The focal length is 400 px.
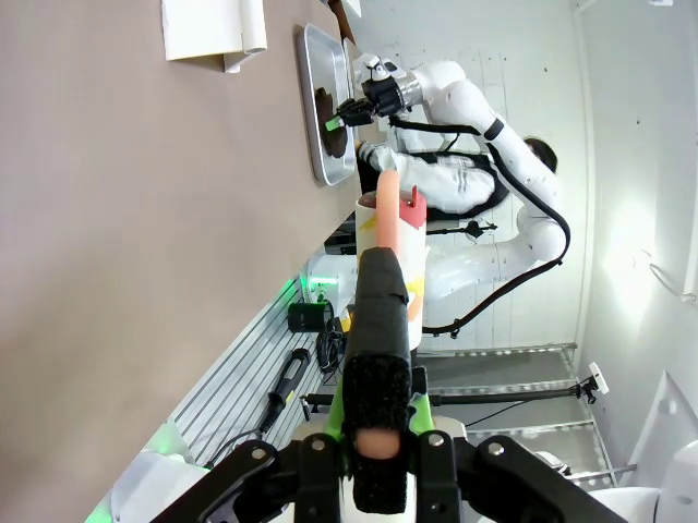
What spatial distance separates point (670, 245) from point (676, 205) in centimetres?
29.8

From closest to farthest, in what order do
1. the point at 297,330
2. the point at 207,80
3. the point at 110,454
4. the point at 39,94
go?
the point at 39,94, the point at 110,454, the point at 207,80, the point at 297,330

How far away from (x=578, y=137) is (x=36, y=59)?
4.216m

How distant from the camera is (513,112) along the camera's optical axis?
3.466 meters

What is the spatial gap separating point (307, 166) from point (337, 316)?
552 mm

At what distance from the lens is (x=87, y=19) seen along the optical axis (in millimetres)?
230

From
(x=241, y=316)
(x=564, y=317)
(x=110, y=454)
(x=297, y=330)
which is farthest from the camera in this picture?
(x=564, y=317)

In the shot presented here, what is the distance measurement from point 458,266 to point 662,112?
2.393m

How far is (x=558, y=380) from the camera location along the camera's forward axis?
3.819m

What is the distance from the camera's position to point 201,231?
0.416 m

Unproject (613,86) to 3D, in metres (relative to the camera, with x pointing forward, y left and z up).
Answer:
(2.622, -2.292, 1.569)

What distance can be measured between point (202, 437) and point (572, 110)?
4103 millimetres

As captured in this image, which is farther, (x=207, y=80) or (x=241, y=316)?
(x=241, y=316)

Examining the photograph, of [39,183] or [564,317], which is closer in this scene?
[39,183]

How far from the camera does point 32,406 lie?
0.633 feet

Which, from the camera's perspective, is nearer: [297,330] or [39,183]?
[39,183]

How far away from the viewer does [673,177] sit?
1.987 m

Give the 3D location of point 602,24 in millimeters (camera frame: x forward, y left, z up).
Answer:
(2478, -2231, 2141)

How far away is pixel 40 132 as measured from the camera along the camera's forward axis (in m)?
0.208

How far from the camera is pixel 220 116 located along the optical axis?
454 mm

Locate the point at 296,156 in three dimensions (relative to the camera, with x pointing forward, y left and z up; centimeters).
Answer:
(70.3, 9.8, 20.4)

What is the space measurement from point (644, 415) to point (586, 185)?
2.317 metres

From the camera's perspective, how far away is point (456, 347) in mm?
4474
